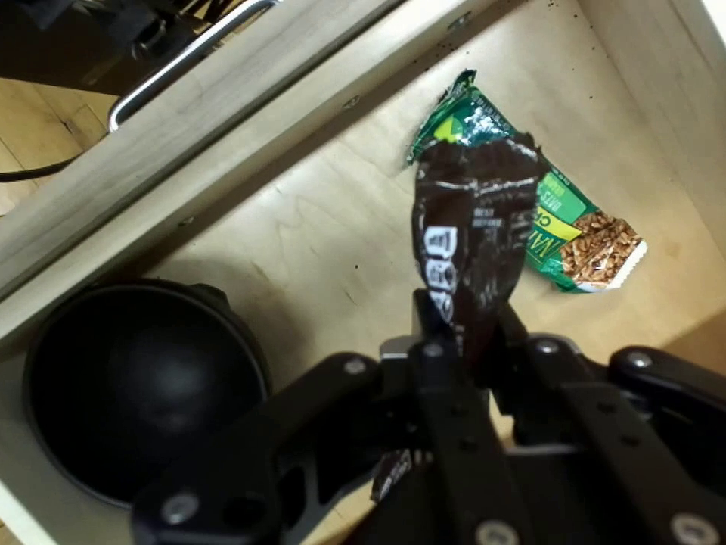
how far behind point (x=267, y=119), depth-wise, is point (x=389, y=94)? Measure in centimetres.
Roughly 8.5 centimetres
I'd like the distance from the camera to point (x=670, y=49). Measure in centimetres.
Roughly 22.6 centimetres
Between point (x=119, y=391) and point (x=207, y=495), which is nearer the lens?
Point (x=207, y=495)
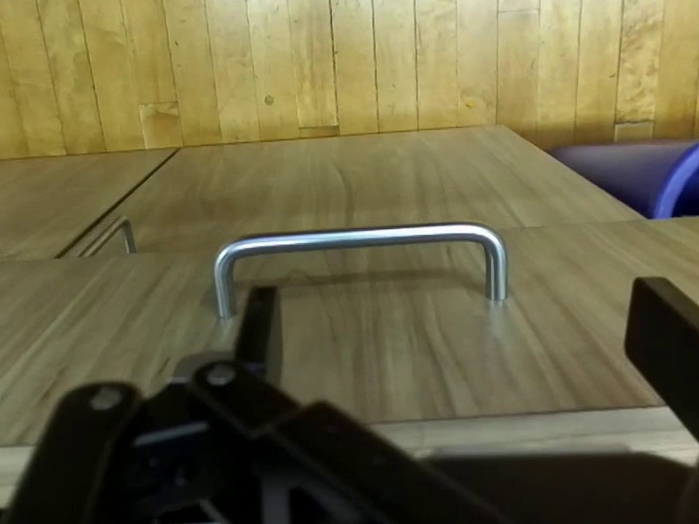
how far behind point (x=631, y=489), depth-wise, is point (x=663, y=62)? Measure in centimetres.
Roughly 84.0 centimetres
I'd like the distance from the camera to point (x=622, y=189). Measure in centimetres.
Roughly 56.8 centimetres
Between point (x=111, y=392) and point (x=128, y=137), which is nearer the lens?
Point (x=111, y=392)
